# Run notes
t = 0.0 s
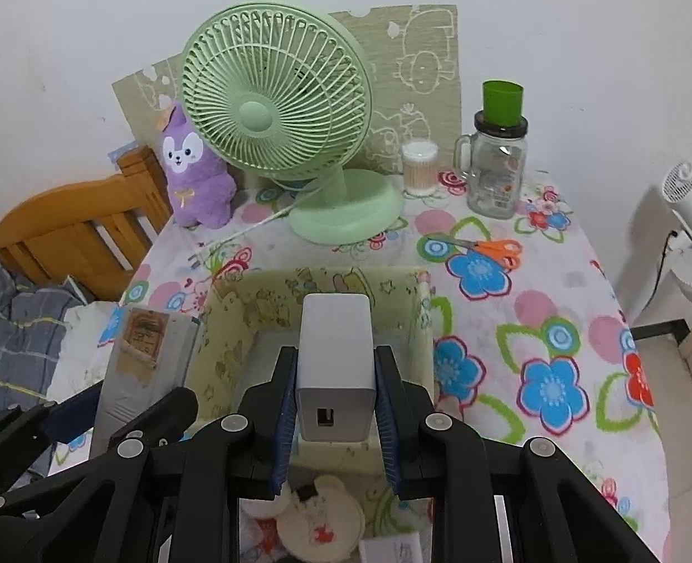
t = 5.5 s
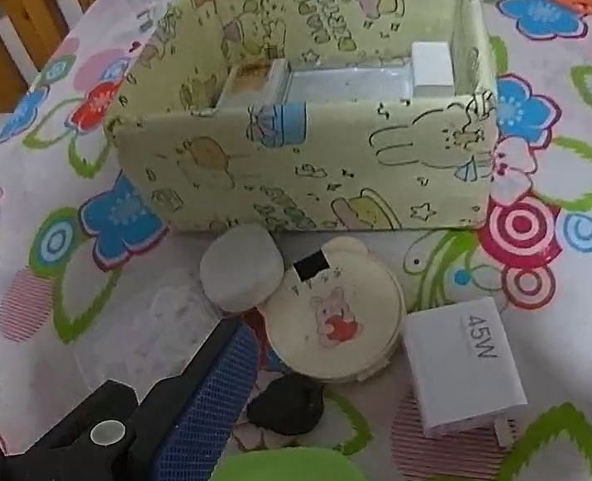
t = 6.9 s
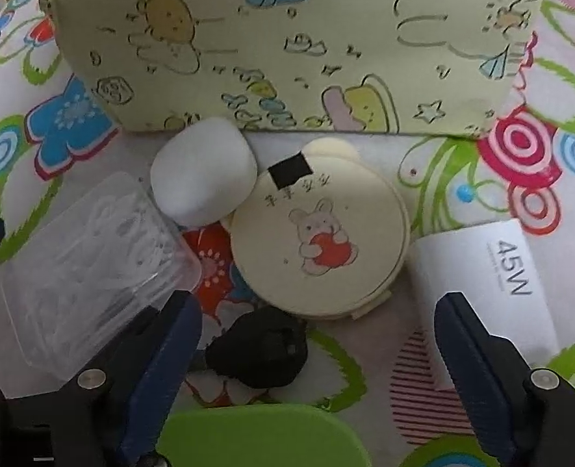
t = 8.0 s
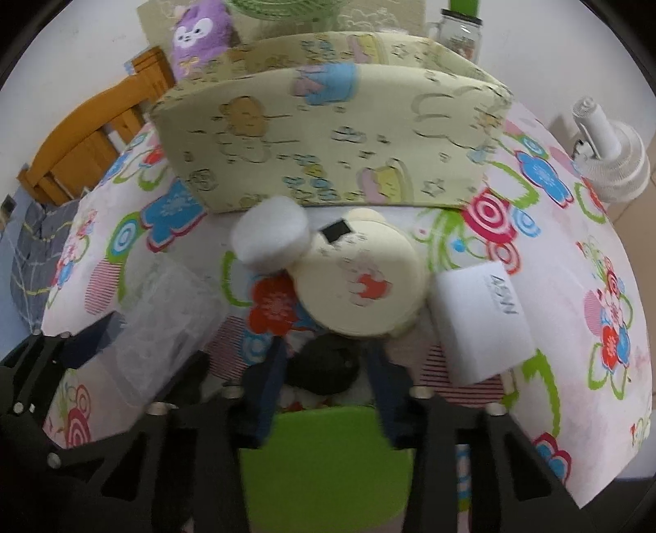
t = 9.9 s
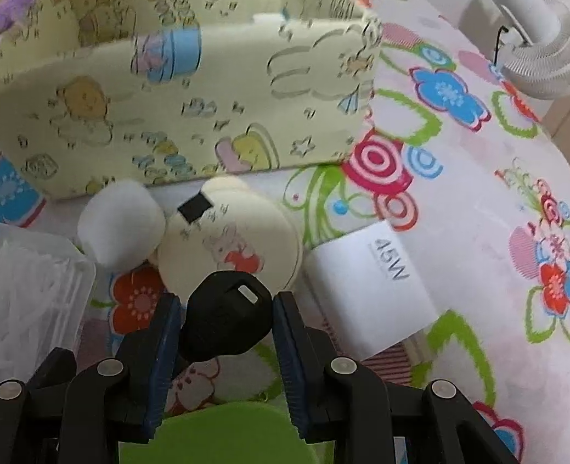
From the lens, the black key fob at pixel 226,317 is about 11.6 centimeters away.
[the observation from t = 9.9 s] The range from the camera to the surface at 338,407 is 7.3 centimeters.
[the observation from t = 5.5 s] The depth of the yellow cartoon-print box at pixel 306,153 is 23.5 centimeters.
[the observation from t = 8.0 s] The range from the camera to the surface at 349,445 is 10.0 centimeters.
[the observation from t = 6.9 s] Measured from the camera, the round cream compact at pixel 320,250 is 15.9 centimeters away.
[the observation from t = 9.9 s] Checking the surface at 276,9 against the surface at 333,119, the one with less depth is the surface at 333,119.
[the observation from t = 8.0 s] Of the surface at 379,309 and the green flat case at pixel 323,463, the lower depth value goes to the green flat case at pixel 323,463.
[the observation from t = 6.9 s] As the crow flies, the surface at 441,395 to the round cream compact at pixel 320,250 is 7.6 centimeters.
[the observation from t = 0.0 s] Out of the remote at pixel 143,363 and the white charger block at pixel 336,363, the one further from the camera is the remote.
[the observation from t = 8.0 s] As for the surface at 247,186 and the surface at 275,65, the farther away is the surface at 275,65.
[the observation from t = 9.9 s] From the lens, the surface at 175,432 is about 12.5 centimeters away.
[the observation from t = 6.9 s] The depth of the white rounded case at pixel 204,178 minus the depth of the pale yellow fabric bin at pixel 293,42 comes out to 3.2 centimeters.
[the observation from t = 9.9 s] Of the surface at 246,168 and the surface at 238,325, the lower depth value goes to the surface at 238,325.
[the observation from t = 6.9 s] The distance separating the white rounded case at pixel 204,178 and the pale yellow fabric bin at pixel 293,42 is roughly 6.7 centimeters.
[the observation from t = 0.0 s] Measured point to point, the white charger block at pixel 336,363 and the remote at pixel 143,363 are 9.6 centimeters apart.
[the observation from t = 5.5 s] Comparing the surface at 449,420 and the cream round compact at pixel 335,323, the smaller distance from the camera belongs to the surface at 449,420.
